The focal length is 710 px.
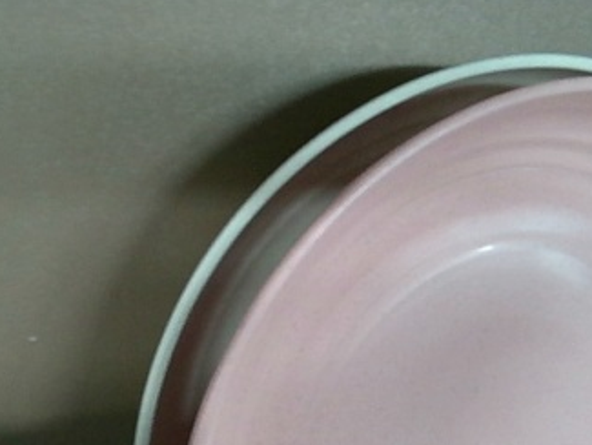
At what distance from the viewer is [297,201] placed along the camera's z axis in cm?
17.2

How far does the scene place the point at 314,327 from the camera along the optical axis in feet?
0.547

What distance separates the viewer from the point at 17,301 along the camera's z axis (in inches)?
6.41

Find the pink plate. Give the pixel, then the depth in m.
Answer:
(496,414), 0.197 m

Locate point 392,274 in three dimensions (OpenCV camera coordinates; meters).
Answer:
(0.023, 0.013, 0.174)

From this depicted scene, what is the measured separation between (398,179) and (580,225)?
61 millimetres

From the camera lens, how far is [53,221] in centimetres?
16.2

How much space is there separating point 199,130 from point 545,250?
0.314ft

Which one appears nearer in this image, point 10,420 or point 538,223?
point 10,420

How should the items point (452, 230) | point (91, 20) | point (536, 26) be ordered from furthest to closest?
point (536, 26) > point (452, 230) > point (91, 20)

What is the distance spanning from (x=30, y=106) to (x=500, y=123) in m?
0.106

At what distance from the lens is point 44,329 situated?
16.7cm

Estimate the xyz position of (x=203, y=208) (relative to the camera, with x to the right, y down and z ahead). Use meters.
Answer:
(-0.023, -0.003, 0.175)

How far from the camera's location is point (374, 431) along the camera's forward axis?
182mm

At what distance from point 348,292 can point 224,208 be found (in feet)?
0.122

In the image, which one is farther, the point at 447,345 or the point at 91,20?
the point at 447,345

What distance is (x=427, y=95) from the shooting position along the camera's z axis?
7.18 inches

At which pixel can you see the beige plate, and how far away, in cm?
(496, 64), 18.4 cm

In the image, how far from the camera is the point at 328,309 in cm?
16.7
